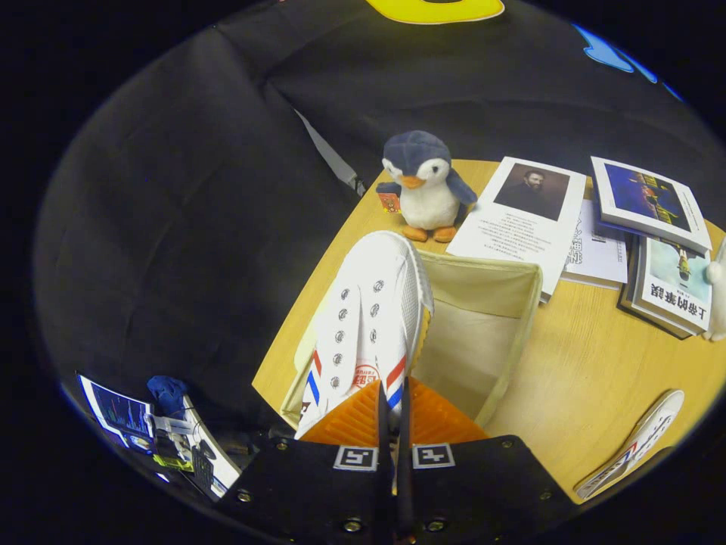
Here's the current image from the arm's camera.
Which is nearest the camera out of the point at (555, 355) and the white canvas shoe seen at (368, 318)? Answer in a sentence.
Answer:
The nearer to the camera, of the point at (555, 355) and the white canvas shoe seen at (368, 318), is the white canvas shoe seen at (368, 318).
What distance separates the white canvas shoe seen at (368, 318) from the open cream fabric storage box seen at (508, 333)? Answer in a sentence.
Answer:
A string stretched from the white canvas shoe seen at (368, 318) to the open cream fabric storage box seen at (508, 333) would measure 0.261 m.
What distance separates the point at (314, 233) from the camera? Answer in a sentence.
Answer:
In camera coordinates, the point at (314, 233) has a depth of 0.978 m.
